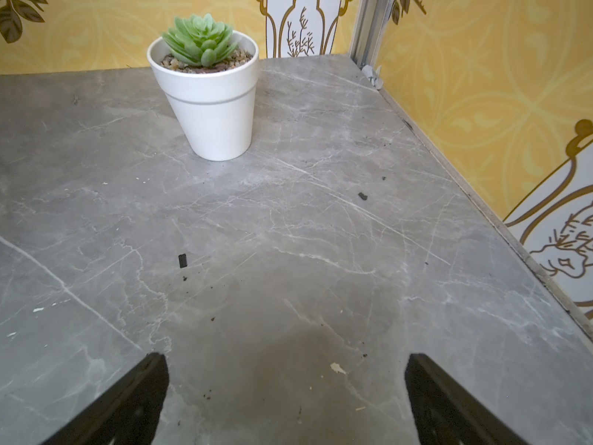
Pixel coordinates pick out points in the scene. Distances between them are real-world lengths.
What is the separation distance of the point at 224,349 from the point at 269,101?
0.296 meters

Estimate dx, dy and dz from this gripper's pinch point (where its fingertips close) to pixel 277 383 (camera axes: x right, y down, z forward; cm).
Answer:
(-0.7, 4.5, 6.3)

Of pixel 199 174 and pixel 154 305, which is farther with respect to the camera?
pixel 199 174

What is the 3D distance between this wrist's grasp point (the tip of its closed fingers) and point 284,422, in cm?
8.0

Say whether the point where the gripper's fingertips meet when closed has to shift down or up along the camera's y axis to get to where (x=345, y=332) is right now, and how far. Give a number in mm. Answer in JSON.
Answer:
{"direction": "down", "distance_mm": 22}

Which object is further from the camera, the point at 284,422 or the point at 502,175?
the point at 502,175

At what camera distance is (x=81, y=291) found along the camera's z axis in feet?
0.574

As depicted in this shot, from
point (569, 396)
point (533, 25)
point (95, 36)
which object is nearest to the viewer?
point (569, 396)

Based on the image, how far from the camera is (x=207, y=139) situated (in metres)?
0.240

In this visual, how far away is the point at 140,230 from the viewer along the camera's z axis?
0.209 m

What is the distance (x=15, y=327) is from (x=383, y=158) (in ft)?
1.150

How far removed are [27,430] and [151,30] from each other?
17.07 inches

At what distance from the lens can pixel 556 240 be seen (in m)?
0.261

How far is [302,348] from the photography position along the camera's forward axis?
0.172m

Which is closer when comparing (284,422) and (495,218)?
(284,422)

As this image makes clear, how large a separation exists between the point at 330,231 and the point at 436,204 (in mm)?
121

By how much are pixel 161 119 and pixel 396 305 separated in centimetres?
31.6

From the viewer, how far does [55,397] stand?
140mm

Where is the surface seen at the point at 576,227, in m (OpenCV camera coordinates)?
(0.260, 0.004, 0.248)

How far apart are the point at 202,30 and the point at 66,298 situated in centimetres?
22.1

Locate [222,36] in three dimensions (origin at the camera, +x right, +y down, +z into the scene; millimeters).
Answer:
(-64, -149, 213)

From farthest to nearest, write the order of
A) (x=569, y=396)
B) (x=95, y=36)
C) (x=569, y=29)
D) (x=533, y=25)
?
(x=95, y=36) → (x=533, y=25) → (x=569, y=29) → (x=569, y=396)

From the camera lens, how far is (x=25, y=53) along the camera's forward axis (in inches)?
12.46

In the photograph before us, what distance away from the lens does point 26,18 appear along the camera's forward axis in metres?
0.297

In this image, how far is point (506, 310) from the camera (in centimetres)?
20.7

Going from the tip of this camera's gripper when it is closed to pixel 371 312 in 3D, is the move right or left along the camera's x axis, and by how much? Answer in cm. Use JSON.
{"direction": "right", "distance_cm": 6.1}

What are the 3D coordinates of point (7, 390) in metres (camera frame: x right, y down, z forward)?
(-0.172, 0.093, 0.138)
